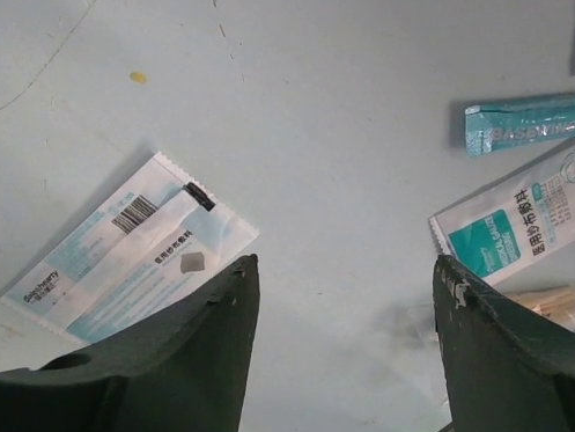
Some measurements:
distance camera the flat white-blue packet @ (133, 249)
Give it in inches.
Answer: ~9.3 inches.
Answer this for the image: pixel (509, 307) closer to the camera than pixel (389, 229)?
Answer: Yes.
Please compute the straight-line distance between the flat white-blue packet @ (133, 249) and pixel (287, 111). Give it in inches.
Answer: ~3.7 inches.
Answer this for the image: pixel (510, 152) closer to the camera than pixel (284, 419)?
Answer: Yes.
What's the depth to pixel (309, 154)? Give it in inches.
Answer: ~8.8 inches.
distance from camera to pixel (287, 111)? Give it in inches.
Answer: ~8.4 inches.
What's the range from the camera to pixel (565, 152)? Give it in inches.
Answer: ~9.2 inches.
